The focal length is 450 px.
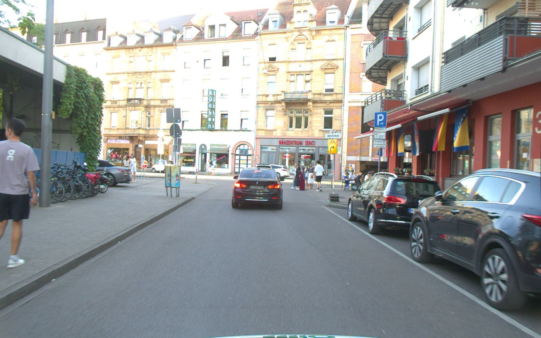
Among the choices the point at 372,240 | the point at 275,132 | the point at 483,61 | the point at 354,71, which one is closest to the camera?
the point at 372,240

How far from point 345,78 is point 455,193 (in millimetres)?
45801

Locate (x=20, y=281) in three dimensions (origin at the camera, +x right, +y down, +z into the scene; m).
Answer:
(-3.04, 1.32, 5.45)

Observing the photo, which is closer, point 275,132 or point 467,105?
point 467,105

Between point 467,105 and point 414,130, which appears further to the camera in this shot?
point 414,130

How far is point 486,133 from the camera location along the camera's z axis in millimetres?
15424

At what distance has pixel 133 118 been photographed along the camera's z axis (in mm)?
61993

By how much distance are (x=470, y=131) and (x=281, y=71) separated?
37.8 metres

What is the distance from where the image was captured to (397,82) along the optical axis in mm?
25668

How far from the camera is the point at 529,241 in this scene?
504 cm

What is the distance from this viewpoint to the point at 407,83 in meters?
22.9

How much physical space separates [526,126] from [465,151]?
12.6ft

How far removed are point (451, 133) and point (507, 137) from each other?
14.5 feet

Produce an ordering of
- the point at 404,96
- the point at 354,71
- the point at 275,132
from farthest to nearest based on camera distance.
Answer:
1. the point at 275,132
2. the point at 354,71
3. the point at 404,96

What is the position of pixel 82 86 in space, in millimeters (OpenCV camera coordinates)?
(-8300, -3285, 19681)

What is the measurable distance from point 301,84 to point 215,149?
44.1 feet

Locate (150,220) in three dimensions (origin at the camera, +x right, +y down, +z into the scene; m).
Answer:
(-3.16, 1.31, 11.53)

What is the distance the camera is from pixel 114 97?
63733mm

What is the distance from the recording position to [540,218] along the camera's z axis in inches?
199

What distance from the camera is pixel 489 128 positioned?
607 inches

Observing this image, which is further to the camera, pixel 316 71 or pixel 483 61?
pixel 316 71

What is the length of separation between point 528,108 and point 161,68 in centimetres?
5355

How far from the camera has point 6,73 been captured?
16668 millimetres
